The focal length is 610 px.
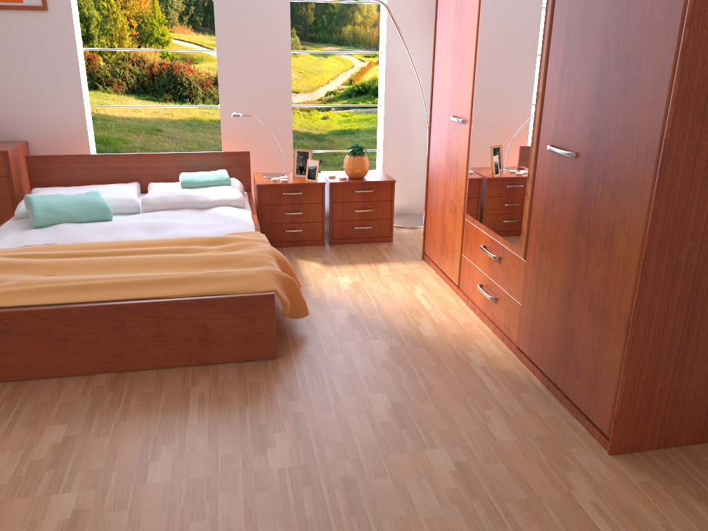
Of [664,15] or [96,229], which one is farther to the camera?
[96,229]

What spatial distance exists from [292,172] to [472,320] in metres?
1.83

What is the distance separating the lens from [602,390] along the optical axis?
2.02m

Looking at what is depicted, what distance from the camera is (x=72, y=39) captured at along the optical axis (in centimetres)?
400

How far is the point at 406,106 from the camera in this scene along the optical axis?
4583 mm

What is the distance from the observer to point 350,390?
2.36m

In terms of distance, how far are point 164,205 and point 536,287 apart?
225 cm

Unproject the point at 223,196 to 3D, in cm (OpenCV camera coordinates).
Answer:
(-79, -42, 374)

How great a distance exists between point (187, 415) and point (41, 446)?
0.46 meters

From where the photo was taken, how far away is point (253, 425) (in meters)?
2.13

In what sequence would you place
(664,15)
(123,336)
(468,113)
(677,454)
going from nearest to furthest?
(664,15) < (677,454) < (123,336) < (468,113)

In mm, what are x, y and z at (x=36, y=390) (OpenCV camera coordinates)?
(-1200, 475, 2321)

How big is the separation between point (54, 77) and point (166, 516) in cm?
337

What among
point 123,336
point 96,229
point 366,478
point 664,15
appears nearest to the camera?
point 664,15

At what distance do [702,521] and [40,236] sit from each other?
3.06 metres

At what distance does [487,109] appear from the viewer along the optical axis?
9.09 ft

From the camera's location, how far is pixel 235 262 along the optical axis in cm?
273

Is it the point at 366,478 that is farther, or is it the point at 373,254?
the point at 373,254

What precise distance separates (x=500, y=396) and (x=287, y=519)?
38.9 inches

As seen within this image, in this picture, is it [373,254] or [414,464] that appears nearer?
[414,464]

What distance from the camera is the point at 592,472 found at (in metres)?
1.91

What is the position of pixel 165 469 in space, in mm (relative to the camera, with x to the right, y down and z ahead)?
(-585, 632, 1902)

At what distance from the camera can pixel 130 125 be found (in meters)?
6.15
